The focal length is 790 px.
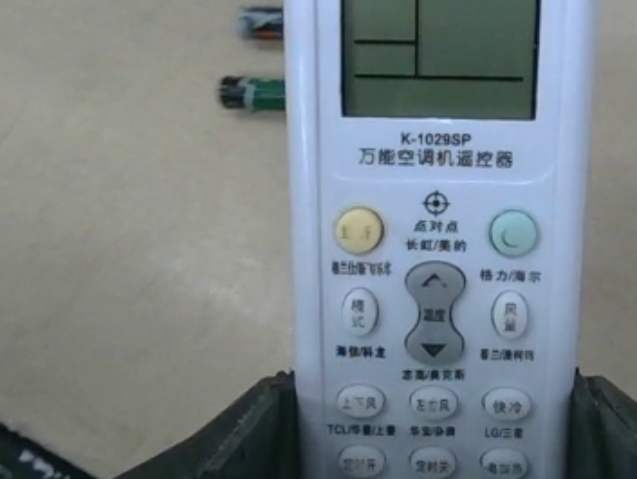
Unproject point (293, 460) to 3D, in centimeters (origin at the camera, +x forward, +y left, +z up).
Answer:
(12.4, 0.4, -3.4)

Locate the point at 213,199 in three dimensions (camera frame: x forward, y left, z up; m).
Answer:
(0.252, 0.031, 0.012)

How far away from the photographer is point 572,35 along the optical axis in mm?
116

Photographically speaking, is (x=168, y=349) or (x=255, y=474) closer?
(x=255, y=474)

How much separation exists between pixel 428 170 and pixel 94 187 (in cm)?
17.0

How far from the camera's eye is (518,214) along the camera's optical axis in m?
0.122

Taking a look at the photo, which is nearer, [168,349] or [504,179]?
[504,179]

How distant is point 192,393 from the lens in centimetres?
26.1

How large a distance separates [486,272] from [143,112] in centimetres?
16.3

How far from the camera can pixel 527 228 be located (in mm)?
122

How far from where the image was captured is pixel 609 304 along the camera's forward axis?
208mm

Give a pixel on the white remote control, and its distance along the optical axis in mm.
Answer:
(439,158), 123 mm

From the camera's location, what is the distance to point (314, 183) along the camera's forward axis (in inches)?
5.01

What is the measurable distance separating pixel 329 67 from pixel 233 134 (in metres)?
0.129

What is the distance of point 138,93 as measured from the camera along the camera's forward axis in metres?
0.260

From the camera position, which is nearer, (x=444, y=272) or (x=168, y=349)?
(x=444, y=272)

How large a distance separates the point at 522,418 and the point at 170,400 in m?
0.159

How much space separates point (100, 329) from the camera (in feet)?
0.892
